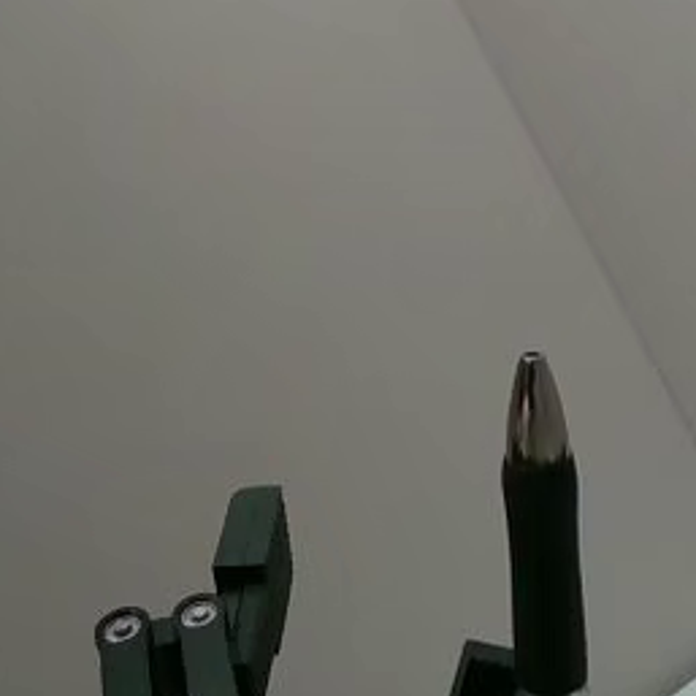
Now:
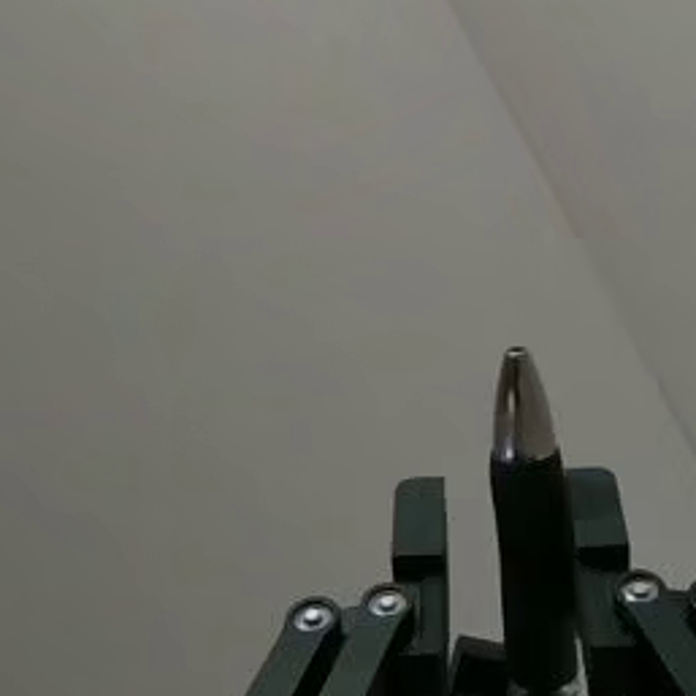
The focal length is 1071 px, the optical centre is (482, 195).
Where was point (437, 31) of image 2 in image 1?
[442, 32]
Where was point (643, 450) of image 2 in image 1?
[647, 451]
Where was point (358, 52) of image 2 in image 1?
[364, 53]
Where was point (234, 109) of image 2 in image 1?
[239, 110]
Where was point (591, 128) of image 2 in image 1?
[596, 129]
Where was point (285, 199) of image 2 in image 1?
[291, 199]
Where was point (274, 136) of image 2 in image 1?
[280, 137]
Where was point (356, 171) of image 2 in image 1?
[361, 172]
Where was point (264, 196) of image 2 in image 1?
[269, 197]
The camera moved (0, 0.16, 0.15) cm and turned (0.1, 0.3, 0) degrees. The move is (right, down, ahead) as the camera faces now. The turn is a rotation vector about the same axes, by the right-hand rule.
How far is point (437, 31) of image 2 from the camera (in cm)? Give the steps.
Same point in image 1: (442, 32)
Lens distortion: small
Corrected for the turn = (442, 32) rotated by (-0.1, -0.3, 0) degrees = (436, 34)
Disparity in y = 34 - 31 = 3 px, too small to triangulate
Estimated depth ≈ 71.6 cm
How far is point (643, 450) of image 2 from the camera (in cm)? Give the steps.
Same point in image 1: (647, 451)
Lens distortion: small
Corrected for the turn = (647, 451) rotated by (-0.1, -0.3, 0) degrees = (641, 453)
Disparity in y = 453 - 450 = 3 px, too small to triangulate
Estimated depth ≈ 75.3 cm
